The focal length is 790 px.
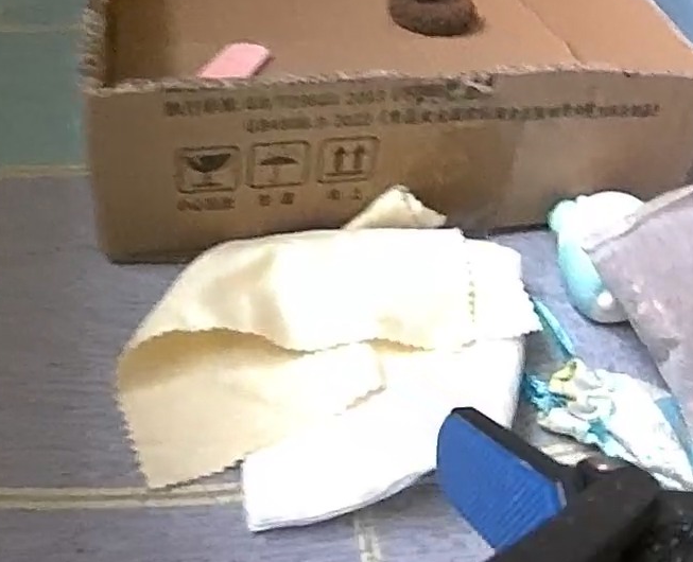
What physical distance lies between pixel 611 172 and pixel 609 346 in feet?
0.236

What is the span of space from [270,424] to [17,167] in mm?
167

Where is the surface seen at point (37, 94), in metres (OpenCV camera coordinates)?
(-0.147, -0.090, 0.353)

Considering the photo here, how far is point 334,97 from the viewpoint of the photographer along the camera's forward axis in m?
0.254

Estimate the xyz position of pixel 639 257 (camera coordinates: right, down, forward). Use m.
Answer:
(0.102, -0.007, 0.261)

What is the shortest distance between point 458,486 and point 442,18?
12.78 inches

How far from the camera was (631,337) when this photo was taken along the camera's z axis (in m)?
0.302

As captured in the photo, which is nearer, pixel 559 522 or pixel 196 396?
pixel 559 522

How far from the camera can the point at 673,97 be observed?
0.964 ft

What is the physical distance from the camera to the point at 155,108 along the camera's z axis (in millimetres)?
238

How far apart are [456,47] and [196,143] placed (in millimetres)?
204

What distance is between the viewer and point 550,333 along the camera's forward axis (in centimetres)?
29.7

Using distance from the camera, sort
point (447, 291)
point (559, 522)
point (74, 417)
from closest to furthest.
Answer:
point (559, 522), point (74, 417), point (447, 291)

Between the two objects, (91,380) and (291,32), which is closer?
(91,380)

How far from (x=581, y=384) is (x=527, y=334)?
0.025 meters

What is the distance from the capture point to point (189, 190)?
0.267 metres

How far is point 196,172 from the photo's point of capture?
263 mm

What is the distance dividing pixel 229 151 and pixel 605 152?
0.501 ft

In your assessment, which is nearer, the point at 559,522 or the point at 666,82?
the point at 559,522

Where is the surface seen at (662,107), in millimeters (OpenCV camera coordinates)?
(131, -66, 297)

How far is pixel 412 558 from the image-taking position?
225 millimetres

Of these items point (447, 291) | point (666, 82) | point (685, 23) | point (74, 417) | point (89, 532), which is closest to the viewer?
point (89, 532)

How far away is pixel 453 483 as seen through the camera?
137 mm
